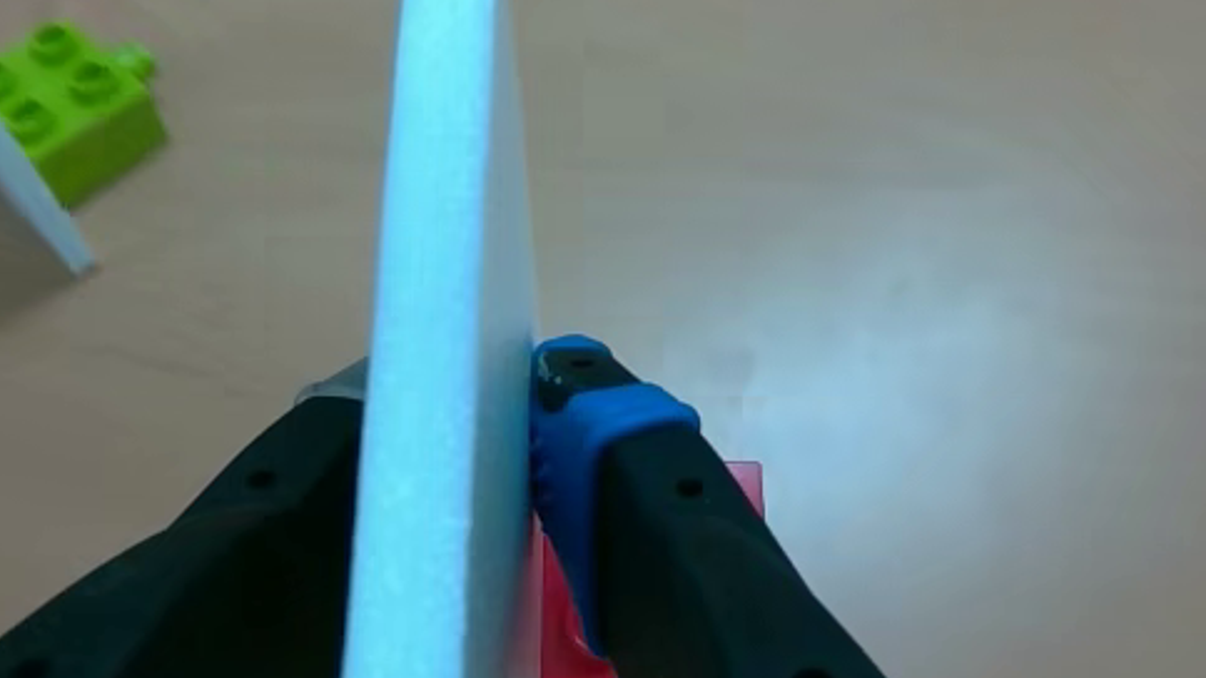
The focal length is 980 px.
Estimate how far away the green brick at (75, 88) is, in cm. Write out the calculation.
Real size ≈ 3.8 cm
Edges: (35, 29), (131, 169)
Size in the image = √((131 − 35)² + (169 − 29)²) = 170 px
Depth = focal length × real size / size in the image = 980 × 3.8 / 170 = 21.9 cm
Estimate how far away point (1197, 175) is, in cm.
24.9
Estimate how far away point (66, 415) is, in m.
0.208
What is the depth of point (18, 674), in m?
0.064
